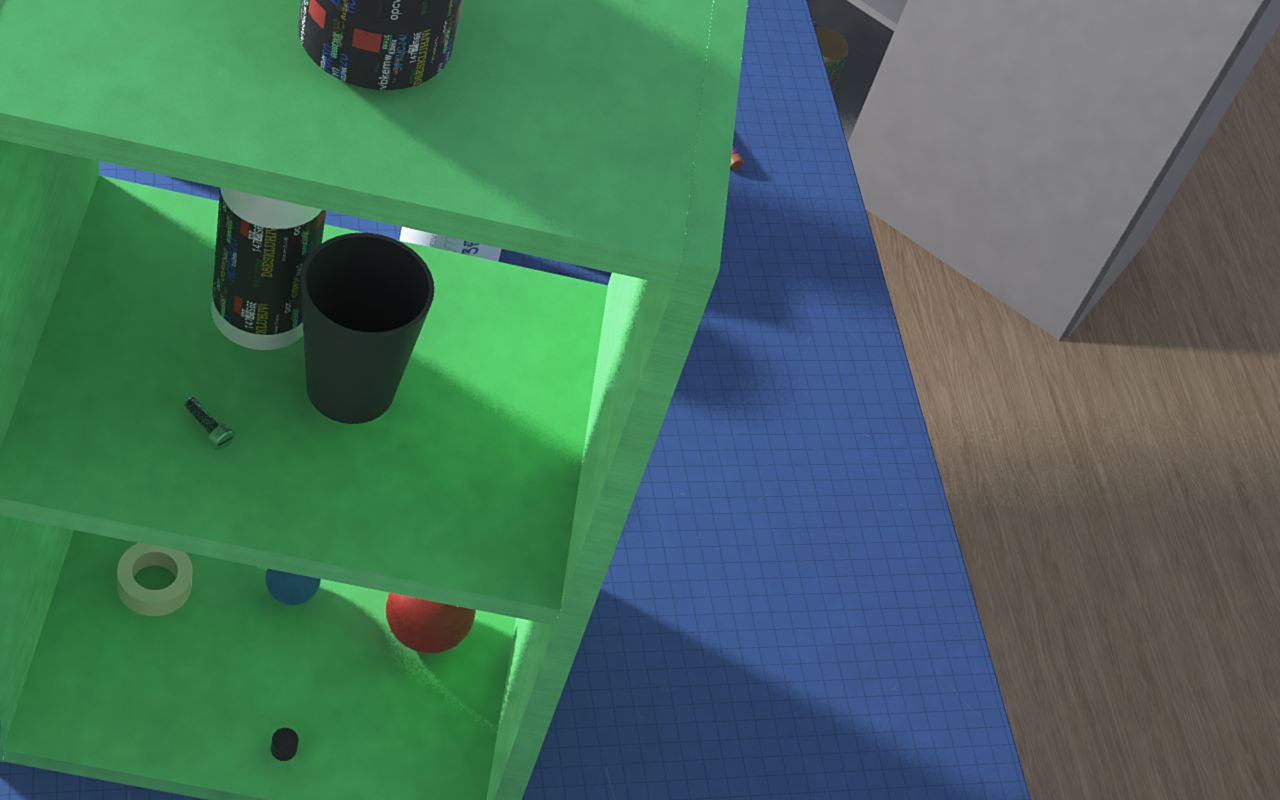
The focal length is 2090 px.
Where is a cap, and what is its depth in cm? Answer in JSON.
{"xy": [284, 744], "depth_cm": 144.0}
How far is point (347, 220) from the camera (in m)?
1.769
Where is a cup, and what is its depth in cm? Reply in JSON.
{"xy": [361, 301], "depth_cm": 123.8}
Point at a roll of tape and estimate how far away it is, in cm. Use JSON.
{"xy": [148, 597], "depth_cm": 148.0}
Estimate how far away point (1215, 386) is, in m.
3.133
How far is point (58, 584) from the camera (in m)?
1.493
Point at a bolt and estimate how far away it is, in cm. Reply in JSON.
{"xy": [215, 430], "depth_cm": 120.3}
